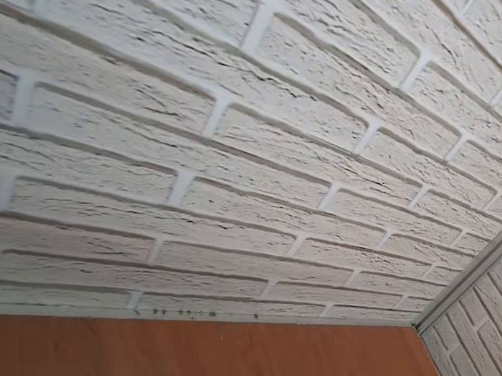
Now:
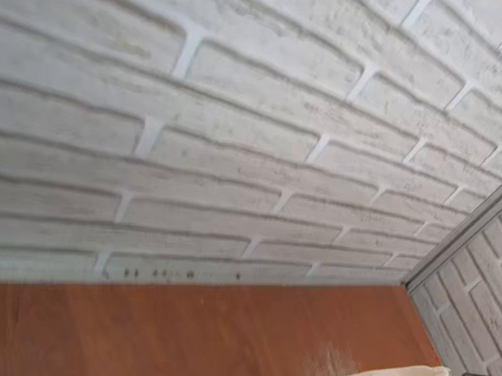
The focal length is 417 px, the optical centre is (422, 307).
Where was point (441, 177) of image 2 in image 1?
[445, 221]
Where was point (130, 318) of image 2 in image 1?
[156, 351]
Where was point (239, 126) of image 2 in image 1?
[259, 176]
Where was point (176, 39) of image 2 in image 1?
[207, 105]
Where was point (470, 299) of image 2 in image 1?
[478, 338]
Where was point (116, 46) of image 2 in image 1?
[158, 111]
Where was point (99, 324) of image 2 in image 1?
[128, 356]
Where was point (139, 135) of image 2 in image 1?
[173, 186]
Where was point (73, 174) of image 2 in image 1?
[115, 220]
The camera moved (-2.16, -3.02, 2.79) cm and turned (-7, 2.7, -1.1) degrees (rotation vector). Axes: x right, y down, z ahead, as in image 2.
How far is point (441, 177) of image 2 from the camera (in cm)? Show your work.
Same point in image 1: (445, 221)
Lens distortion: small, but non-square pixels can throw off triangulation
Depth by eye ≈ 68.3 cm
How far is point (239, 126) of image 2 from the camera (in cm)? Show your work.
Same point in image 1: (259, 176)
Lens distortion: small, but non-square pixels can throw off triangulation
Depth by eye ≈ 43.2 cm
